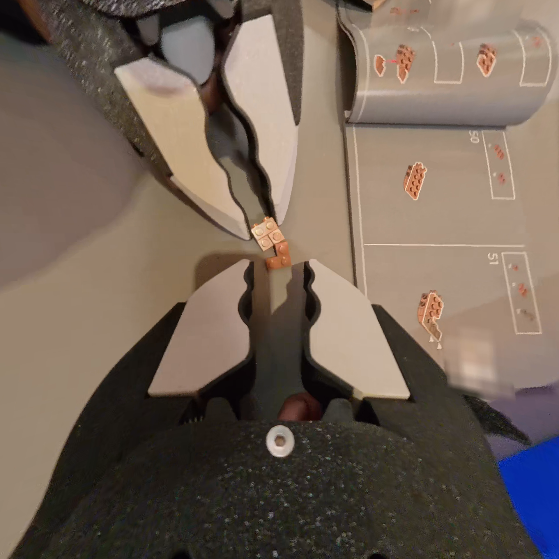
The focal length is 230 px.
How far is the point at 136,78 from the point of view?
3.63 inches

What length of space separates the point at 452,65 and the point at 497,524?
21.8 centimetres

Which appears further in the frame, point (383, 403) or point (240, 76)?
point (240, 76)

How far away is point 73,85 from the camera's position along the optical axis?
0.171 metres

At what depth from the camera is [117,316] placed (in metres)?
0.144

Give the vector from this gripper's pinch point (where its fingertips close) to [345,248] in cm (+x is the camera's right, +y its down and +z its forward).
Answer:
(4.5, -1.1, 1.6)

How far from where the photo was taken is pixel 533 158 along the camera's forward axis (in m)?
0.179

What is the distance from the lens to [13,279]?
14.5 cm

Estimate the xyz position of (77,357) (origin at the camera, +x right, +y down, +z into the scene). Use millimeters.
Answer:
(-120, 46, 139)

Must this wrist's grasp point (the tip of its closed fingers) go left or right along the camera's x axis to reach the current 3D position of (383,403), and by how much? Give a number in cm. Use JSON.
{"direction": "right", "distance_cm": 2.7}

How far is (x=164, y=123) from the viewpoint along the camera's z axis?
0.102 metres

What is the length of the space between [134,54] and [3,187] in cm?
14.5

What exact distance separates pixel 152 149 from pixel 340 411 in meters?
0.125

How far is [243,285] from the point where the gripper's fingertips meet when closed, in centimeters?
4.5

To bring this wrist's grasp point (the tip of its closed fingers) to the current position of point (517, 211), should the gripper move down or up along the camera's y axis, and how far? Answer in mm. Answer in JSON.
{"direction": "up", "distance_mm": 40}

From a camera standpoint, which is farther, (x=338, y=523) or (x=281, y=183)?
(x=281, y=183)

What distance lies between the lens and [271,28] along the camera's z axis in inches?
3.84

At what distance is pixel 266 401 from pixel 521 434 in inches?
6.23

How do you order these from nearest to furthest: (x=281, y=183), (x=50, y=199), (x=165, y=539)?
(x=165, y=539) → (x=281, y=183) → (x=50, y=199)

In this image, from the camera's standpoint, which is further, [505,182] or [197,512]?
[505,182]

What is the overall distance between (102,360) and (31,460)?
0.060 meters

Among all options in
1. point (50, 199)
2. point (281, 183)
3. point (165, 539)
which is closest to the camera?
point (165, 539)

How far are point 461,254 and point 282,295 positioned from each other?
0.126 meters

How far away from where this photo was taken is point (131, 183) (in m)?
0.160

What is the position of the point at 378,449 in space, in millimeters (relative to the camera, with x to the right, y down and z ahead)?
(21, 35, 49)

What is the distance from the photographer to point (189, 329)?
0.081 metres

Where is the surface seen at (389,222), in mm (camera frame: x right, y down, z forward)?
(76, -40, 162)
